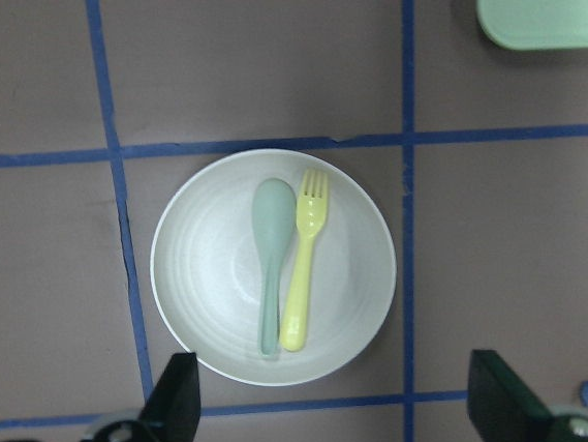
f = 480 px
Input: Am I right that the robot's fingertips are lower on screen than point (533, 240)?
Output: yes
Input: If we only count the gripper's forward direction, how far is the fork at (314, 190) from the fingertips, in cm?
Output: ~25.1 cm
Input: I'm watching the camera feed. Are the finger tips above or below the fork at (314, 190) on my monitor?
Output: below
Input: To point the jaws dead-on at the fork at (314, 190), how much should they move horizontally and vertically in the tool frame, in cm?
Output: left: 0.4 cm / up: 3.4 cm
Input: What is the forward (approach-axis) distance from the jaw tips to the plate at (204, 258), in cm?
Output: ~25.6 cm
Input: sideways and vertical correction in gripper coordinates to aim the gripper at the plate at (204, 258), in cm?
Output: left: 9.9 cm / down: 2.4 cm
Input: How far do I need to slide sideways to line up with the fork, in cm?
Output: left: 0.4 cm
